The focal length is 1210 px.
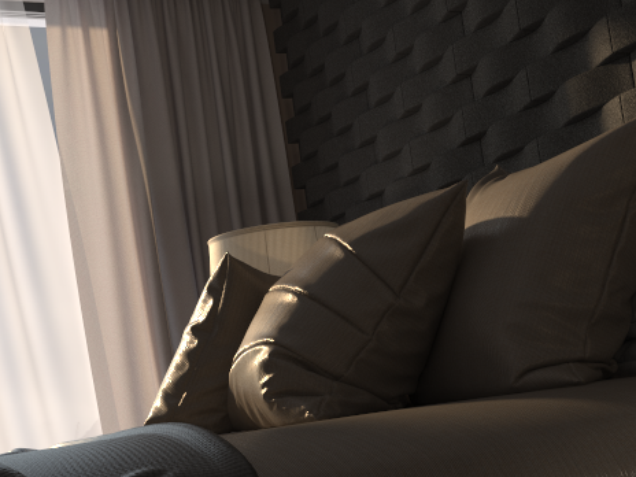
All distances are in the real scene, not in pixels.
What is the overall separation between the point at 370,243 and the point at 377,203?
7.30ft

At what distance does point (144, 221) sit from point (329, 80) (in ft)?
3.07

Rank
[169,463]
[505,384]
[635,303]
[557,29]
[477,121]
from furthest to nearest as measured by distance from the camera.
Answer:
[477,121] > [557,29] > [635,303] > [505,384] > [169,463]

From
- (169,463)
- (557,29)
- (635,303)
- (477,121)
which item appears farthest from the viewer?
(477,121)

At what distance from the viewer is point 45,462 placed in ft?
5.01

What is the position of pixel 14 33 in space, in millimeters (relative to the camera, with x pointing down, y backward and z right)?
(-813, -4893, -1206)

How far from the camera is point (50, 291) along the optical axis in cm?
472

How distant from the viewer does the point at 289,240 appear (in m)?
3.75

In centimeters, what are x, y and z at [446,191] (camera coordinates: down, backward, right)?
(-8, -217, 23)

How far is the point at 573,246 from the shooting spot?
2.07 m

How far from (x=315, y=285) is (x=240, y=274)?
13.1 inches

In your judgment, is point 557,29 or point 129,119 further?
point 129,119

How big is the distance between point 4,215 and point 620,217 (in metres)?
3.18

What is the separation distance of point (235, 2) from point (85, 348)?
5.54ft

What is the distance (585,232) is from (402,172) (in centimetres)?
213

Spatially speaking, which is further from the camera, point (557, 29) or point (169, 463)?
point (557, 29)

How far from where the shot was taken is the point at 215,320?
256cm

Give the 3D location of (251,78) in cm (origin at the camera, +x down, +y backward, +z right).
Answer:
(-69, -529, -29)

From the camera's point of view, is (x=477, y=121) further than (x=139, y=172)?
No

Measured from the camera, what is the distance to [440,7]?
3.76 m

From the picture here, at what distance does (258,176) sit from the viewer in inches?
207

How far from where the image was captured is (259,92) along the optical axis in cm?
528

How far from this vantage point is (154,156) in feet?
16.5
